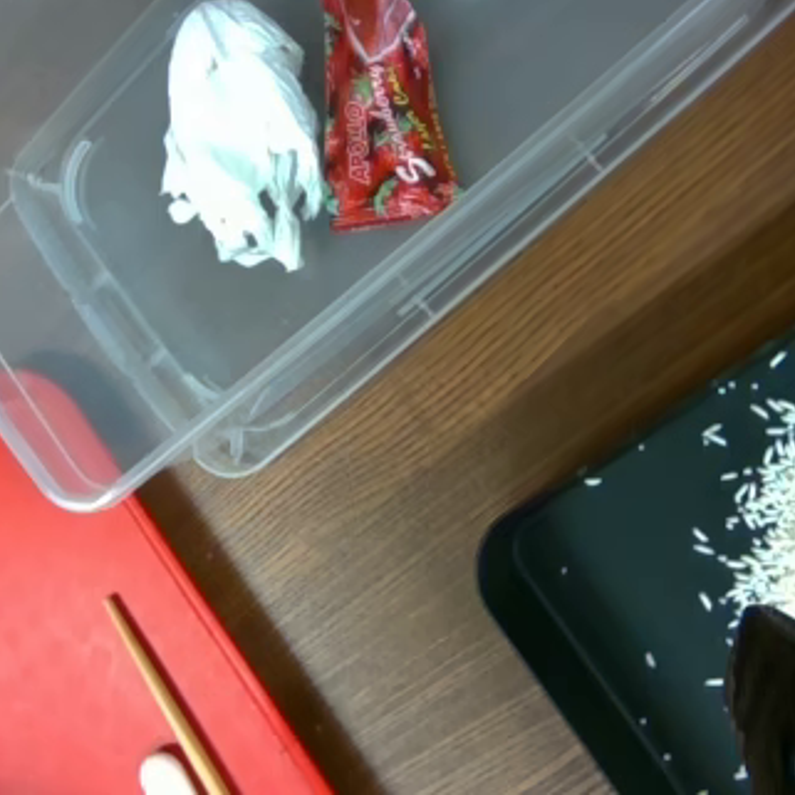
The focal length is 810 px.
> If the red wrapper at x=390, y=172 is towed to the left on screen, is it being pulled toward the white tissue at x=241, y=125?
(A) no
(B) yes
(B) yes
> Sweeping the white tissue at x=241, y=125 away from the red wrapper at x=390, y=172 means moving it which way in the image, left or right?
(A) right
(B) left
(B) left
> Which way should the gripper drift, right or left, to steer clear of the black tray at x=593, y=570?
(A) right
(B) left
(B) left
